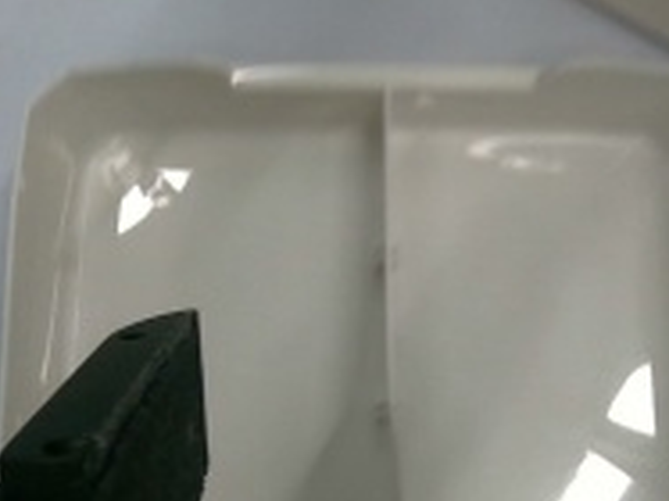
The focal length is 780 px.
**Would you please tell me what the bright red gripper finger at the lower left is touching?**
The gripper finger is actually black, not red.

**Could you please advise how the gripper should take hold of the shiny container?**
Grip it gently by its rim.

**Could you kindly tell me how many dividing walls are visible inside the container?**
One.

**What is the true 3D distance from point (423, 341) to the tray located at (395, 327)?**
Roughly 0.3 in.

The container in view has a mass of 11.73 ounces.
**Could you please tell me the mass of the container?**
11.73 ounces.

